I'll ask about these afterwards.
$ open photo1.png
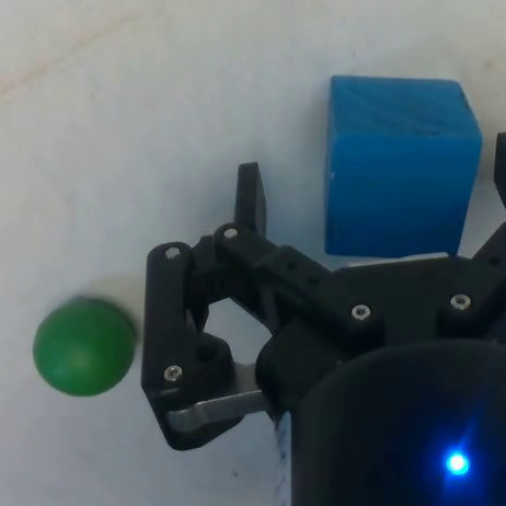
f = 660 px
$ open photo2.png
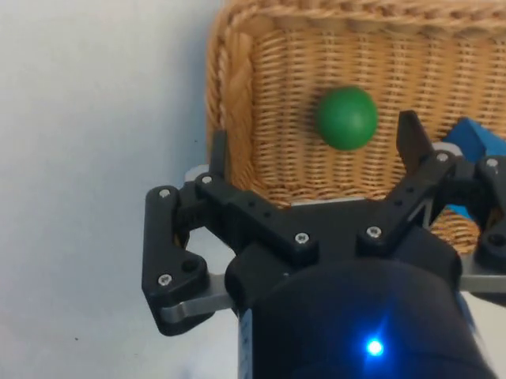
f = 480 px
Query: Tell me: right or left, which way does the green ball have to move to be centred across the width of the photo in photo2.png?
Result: Left.
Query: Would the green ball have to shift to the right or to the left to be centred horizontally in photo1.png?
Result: Right.
